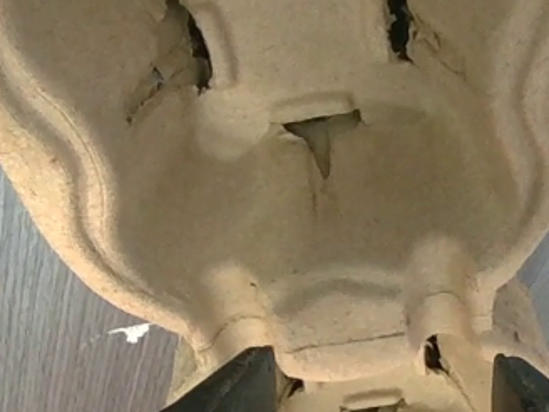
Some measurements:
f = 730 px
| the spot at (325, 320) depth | 161 millimeters. |
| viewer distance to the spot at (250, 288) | 166 millimeters. |
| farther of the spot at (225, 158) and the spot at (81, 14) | The spot at (225, 158). |
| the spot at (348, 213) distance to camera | 165 millimeters. |
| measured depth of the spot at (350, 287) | 159 millimeters. |
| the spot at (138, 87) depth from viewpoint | 153 millimeters. |
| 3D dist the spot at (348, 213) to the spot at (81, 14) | 66 millimeters. |
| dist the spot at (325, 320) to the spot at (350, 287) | 10 millimeters. |
